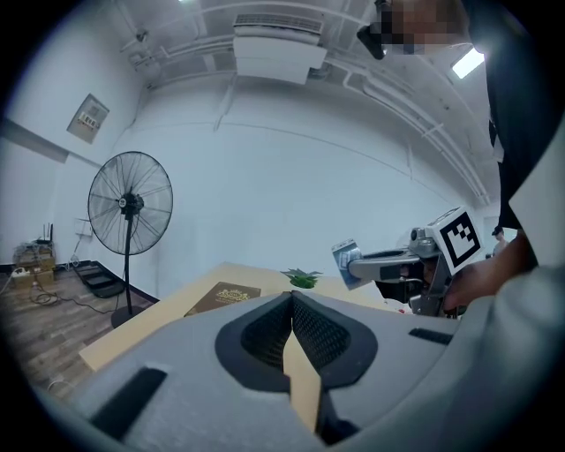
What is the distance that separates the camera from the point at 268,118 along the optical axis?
1.234 metres

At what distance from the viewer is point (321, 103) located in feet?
4.341

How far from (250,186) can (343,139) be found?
1.190 metres

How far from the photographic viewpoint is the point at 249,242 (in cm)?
114.7

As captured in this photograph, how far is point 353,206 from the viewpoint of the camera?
1275mm

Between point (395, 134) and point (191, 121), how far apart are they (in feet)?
9.232

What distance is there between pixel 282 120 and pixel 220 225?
1.290 meters

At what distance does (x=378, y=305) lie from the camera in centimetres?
53.3

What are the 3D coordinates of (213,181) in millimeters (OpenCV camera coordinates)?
(-682, -417, 1138)

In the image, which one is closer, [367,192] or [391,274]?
[391,274]

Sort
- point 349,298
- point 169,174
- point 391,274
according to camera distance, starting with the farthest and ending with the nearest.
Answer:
point 169,174 → point 349,298 → point 391,274

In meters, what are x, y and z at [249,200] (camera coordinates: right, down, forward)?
(-0.324, -0.222, 1.165)

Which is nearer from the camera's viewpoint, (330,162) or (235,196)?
(235,196)

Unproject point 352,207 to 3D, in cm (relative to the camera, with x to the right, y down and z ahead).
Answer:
(68.7, -18.0, 127.2)

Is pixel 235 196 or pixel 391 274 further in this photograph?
pixel 235 196

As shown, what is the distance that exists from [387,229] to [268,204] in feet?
4.394

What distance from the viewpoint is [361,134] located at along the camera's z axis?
1.354 m

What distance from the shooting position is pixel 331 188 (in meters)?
1.258

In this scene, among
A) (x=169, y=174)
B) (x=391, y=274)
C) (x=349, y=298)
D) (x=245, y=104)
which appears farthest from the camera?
(x=245, y=104)

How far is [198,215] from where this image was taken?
1.107 metres

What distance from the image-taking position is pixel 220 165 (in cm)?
115.2

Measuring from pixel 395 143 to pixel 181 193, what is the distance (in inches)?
108.96

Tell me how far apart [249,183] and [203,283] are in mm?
925
